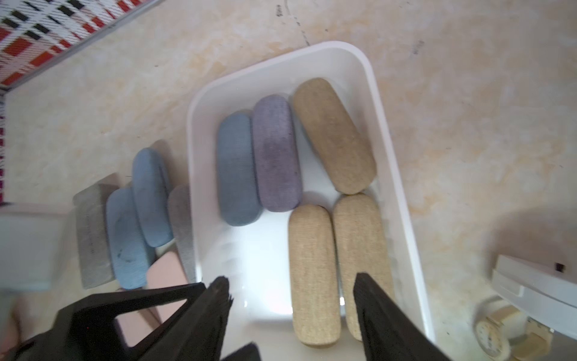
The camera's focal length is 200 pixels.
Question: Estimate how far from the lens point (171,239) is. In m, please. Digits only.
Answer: 0.33

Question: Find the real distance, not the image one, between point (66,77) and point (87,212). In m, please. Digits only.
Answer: 0.37

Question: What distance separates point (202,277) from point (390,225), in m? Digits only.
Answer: 0.24

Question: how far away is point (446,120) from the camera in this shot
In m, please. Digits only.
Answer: 0.28

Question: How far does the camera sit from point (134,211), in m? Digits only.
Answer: 0.35

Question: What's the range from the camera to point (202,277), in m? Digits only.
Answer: 0.25

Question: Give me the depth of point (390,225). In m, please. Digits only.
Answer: 0.24

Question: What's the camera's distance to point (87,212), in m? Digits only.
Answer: 0.37

